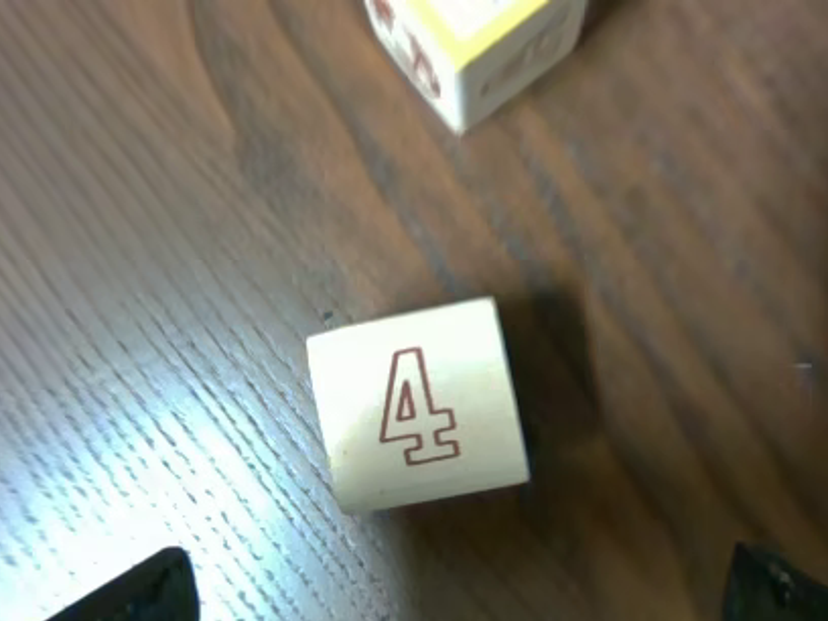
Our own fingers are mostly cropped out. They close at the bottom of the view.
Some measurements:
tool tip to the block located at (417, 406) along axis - 1.8 cm
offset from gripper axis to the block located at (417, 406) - 0.5 cm to the left and 2.3 cm up
